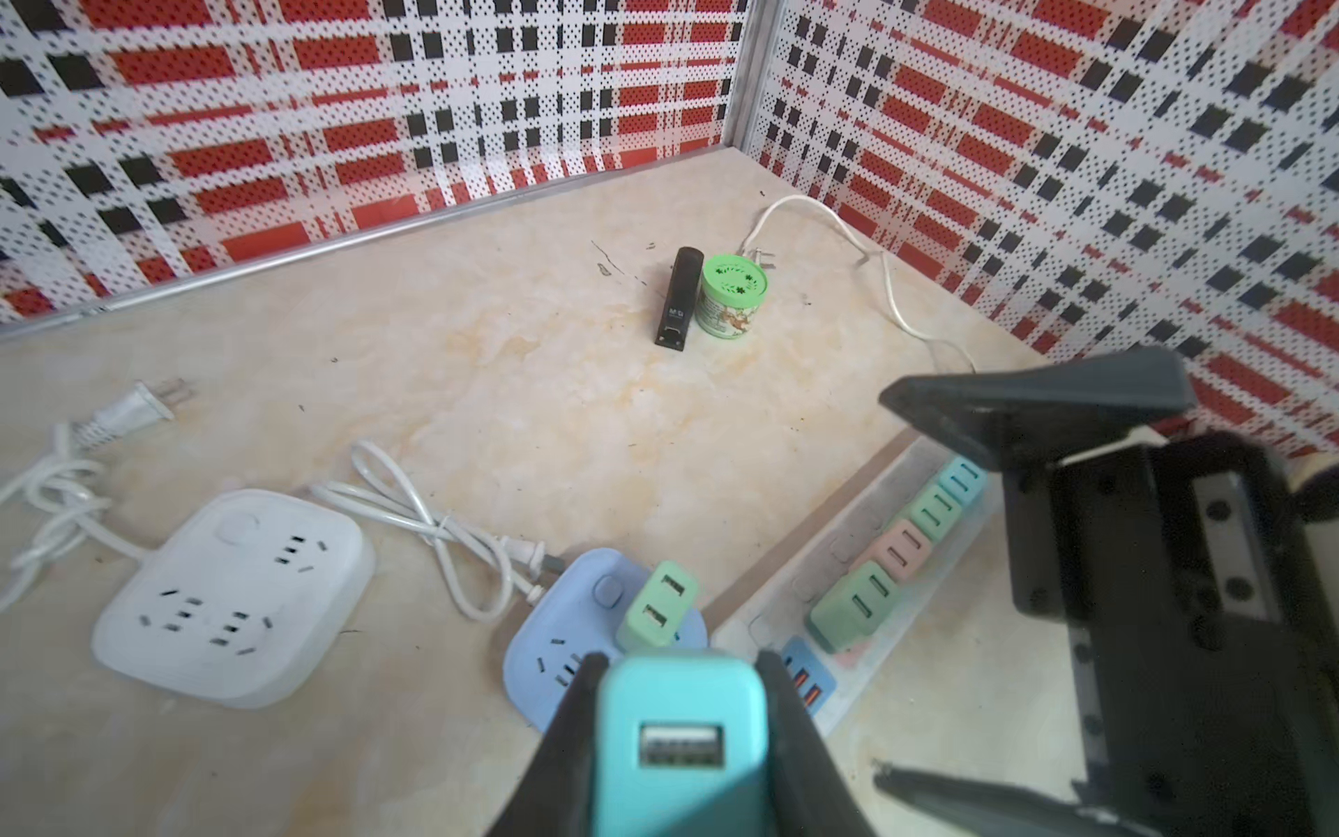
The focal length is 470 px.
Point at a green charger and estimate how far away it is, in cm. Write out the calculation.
Pixel: (656, 605)
Opposite edges: (633, 599), (681, 623)
Size in the image = sqrt((681 - 633)^2 + (623 - 599)^2) = 54 px
Actual size ≈ 2.7 cm
Distance from the camera = focal length * actual size / size in the image = 470 * 2.7 / 54 = 23.5 cm
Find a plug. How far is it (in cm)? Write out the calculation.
Pixel: (681, 740)
Opposite edges: (595, 744), (767, 744)
Size in the image = 767 - 595 = 172 px
Actual size ≈ 2.5 cm
Distance from the camera = focal length * actual size / size in the image = 470 * 2.5 / 172 = 6.8 cm
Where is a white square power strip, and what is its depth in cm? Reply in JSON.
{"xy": [232, 593], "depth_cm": 25.2}
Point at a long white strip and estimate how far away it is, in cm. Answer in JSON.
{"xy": [812, 579], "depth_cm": 31.7}
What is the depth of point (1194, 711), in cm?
12.4
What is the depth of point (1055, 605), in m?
0.160
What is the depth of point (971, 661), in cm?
33.5
